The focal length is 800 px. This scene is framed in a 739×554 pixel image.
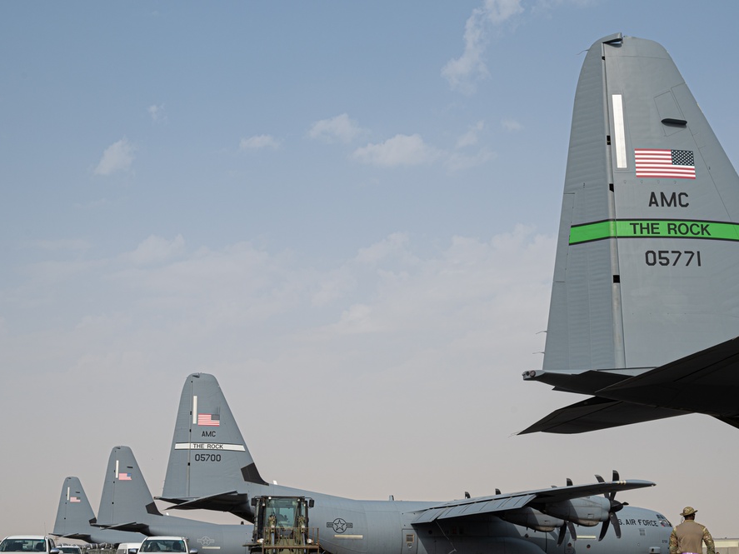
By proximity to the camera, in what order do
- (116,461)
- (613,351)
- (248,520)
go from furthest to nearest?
1. (116,461)
2. (248,520)
3. (613,351)

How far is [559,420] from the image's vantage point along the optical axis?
35.8 ft

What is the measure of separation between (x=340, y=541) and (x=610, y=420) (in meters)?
15.7

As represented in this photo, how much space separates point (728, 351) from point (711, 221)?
119 inches

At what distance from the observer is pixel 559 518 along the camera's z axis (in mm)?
24392

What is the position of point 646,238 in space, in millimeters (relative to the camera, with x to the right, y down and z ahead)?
(3516, -487, 10053)

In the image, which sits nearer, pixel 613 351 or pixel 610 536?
pixel 613 351

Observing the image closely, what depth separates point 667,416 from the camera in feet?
35.8

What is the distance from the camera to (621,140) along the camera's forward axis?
1039 cm

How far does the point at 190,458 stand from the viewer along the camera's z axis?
26.7m

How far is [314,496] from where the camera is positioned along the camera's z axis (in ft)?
85.3

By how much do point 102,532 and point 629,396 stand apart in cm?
3689

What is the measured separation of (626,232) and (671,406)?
2.23 meters

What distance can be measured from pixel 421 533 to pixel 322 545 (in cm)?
337

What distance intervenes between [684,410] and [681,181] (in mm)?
2991

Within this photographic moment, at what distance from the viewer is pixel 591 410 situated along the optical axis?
1066 centimetres

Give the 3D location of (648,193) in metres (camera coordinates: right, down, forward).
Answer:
(3.62, -1.08, 10.25)

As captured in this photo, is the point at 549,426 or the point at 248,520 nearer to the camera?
the point at 549,426

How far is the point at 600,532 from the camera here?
86.8 feet

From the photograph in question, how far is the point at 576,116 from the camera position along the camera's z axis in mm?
10659

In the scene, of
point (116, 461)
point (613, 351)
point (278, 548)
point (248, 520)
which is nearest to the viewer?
point (613, 351)

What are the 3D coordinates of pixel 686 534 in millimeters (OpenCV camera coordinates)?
(3483, 2832, 8694)
